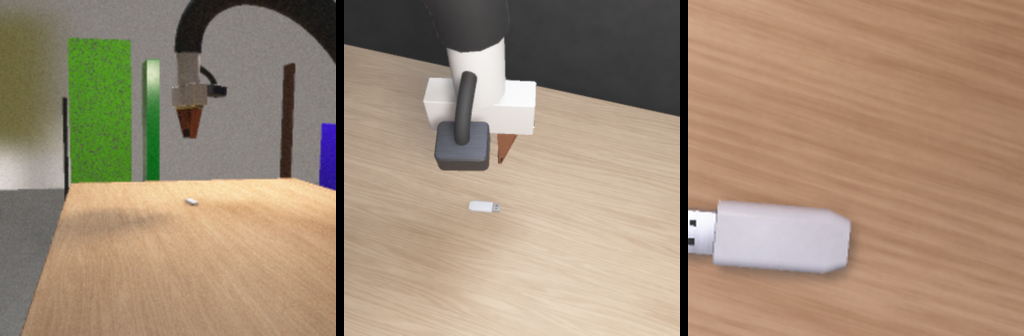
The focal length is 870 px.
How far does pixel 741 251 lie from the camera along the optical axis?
0.23m

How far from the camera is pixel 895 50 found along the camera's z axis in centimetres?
23.8

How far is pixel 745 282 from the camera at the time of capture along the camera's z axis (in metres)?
0.24

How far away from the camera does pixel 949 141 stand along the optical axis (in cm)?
24.4

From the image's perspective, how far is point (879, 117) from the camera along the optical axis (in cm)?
24.1

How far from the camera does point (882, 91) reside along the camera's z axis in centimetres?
24.0
